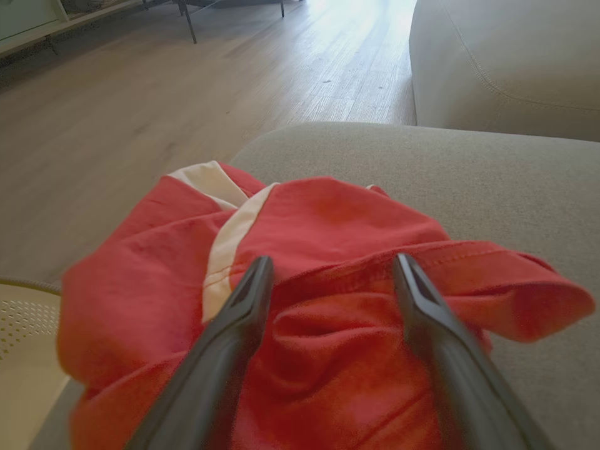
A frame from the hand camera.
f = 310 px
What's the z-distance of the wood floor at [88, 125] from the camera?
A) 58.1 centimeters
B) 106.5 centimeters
B
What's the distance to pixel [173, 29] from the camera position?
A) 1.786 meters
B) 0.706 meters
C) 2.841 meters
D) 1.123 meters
A
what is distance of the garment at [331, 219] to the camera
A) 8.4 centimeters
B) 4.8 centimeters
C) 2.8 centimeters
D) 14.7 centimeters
D
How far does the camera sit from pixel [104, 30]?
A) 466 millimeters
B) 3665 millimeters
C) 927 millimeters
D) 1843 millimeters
D
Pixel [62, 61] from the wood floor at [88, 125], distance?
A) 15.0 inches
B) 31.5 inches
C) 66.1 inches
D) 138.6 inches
B
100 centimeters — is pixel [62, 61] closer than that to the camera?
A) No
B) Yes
A
